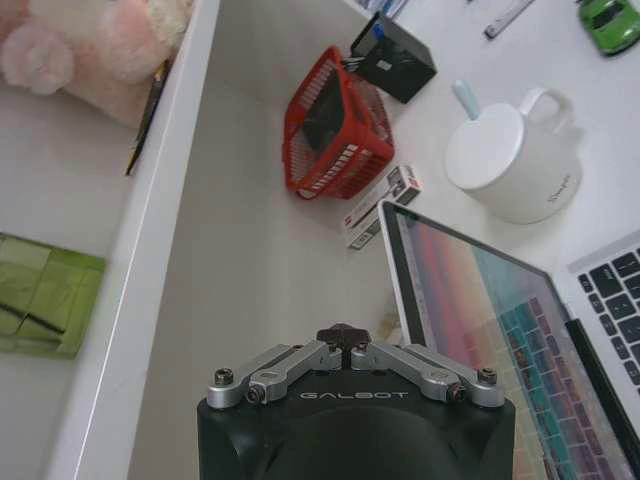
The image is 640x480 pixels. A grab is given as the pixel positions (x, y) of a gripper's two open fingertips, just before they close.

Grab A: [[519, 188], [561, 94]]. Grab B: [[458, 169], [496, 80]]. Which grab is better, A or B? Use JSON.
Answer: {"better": "B", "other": "finger_hits_object"}

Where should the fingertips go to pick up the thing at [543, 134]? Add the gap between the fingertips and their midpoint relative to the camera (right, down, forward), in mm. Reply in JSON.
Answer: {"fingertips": [[456, 108], [502, 98]], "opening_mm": 51, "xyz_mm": [139, -128, 351]}

